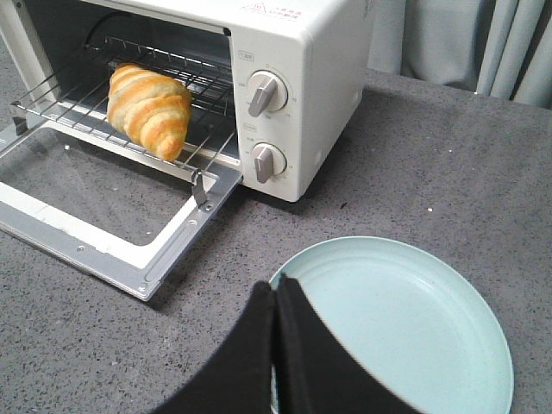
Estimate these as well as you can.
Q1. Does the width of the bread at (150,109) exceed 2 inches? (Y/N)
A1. Y

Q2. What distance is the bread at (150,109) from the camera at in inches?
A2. 15.5 inches

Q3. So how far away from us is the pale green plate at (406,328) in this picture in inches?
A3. 14.1 inches

